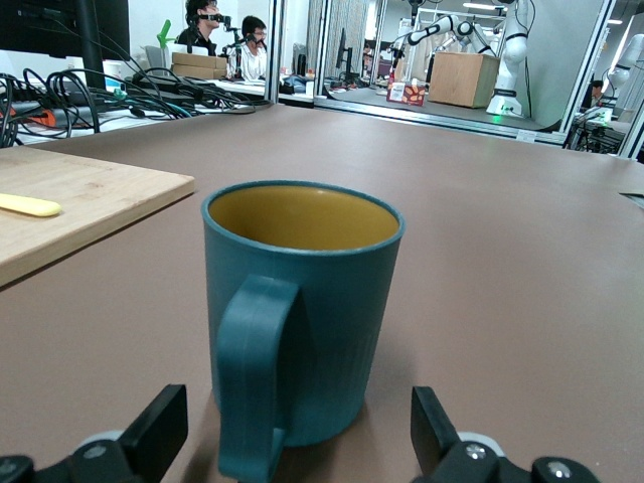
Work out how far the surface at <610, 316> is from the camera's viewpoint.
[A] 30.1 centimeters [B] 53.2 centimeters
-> [A]
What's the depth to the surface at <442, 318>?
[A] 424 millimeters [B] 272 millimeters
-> [B]
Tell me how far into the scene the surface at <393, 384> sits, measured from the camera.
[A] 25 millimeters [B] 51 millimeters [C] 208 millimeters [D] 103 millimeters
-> [C]
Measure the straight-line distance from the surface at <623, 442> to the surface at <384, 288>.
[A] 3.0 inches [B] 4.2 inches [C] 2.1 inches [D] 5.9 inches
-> [D]
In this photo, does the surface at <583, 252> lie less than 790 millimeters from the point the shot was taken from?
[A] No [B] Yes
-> [B]
